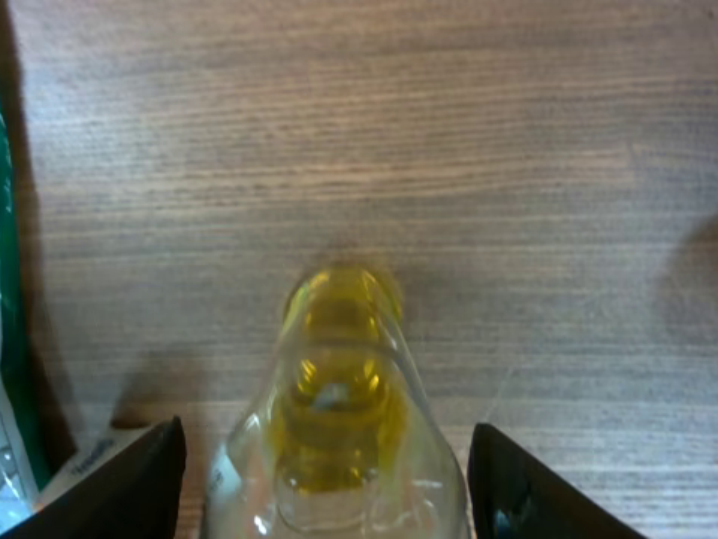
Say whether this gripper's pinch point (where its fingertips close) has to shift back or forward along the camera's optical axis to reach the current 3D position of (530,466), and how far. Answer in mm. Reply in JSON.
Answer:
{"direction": "back", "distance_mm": 19}

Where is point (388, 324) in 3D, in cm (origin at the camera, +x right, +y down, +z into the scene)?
(1.1, 2.2, 19.4)

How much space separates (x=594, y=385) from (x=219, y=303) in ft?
0.519

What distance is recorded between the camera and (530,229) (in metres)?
0.192

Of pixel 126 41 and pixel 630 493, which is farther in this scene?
pixel 630 493

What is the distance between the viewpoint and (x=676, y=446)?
0.212 metres

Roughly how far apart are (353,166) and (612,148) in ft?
0.318

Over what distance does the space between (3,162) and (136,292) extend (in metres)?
0.070

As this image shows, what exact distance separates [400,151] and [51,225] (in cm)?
14.3

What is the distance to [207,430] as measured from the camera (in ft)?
0.679

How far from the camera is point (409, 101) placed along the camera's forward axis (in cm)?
18.2

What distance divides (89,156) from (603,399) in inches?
9.08

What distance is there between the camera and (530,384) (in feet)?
0.673

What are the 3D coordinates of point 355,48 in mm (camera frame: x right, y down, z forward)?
(-2, -81, 178)

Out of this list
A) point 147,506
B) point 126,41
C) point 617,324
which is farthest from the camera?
point 617,324

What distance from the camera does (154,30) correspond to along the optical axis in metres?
0.175

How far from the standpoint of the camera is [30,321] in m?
0.196

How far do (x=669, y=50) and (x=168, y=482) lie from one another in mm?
210

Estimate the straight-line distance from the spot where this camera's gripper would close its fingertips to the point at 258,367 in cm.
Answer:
11.3

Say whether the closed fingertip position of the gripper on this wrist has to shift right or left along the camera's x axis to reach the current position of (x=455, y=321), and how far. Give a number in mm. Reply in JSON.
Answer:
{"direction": "right", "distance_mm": 45}

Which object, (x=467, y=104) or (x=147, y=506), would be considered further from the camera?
(x=467, y=104)

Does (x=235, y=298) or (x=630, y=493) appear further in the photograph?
(x=630, y=493)

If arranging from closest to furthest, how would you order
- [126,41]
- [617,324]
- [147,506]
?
[147,506] → [126,41] → [617,324]

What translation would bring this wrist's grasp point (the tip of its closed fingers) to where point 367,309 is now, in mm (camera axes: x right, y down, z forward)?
(10, -19, 97)

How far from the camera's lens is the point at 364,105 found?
0.597ft

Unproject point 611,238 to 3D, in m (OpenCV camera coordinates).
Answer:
(0.097, -0.012, 0.194)

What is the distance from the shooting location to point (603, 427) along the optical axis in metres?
0.210
